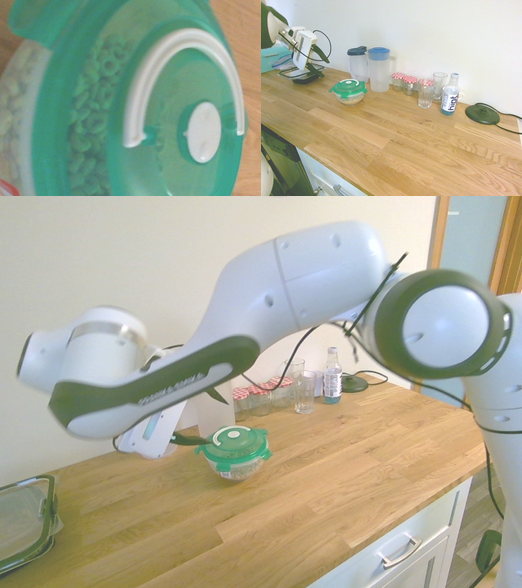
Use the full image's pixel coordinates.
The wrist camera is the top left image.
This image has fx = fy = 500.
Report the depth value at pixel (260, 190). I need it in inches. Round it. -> 21 inches.
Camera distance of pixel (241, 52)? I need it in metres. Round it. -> Maybe 0.52 metres.
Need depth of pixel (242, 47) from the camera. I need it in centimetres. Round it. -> Close to 52 centimetres.
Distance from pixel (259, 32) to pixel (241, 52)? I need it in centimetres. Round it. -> 5 centimetres
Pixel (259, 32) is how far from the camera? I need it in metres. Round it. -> That's 0.55 metres.
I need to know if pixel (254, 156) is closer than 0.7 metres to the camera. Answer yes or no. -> Yes
